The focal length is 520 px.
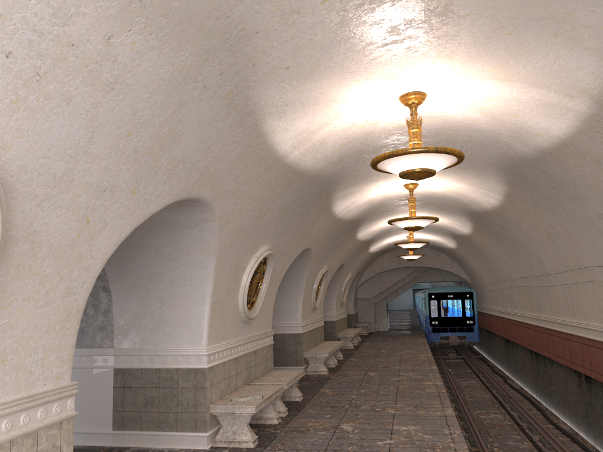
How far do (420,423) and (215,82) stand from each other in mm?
5665

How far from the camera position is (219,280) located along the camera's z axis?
684 centimetres

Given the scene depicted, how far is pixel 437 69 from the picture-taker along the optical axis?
514 centimetres

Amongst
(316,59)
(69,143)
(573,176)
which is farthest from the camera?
(573,176)

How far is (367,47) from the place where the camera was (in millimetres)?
4567

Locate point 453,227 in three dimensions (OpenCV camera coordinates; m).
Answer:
(4.53, 0.04, 15.56)

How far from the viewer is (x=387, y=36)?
443 cm

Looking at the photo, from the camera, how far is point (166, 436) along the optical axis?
21.6 ft

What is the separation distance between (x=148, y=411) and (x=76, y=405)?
3.37ft

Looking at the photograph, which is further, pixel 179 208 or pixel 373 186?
pixel 373 186

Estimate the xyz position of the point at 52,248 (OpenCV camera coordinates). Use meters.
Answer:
(-1.70, 0.15, 3.57)

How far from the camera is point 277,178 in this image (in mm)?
6711

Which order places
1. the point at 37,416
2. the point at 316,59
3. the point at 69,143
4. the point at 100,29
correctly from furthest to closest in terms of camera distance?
the point at 316,59
the point at 37,416
the point at 69,143
the point at 100,29

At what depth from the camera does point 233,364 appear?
24.9ft

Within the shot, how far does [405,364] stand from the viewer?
13628mm

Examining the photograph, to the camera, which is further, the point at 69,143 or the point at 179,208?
the point at 179,208

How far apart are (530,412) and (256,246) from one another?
8.60 m

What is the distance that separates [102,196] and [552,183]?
616cm

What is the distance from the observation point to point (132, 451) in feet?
21.1

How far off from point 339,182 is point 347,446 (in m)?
4.17

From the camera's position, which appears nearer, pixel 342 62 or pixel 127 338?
pixel 342 62

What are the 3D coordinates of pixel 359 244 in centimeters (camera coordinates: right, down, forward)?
(185, 59, 1670)

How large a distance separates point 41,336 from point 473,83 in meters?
4.57
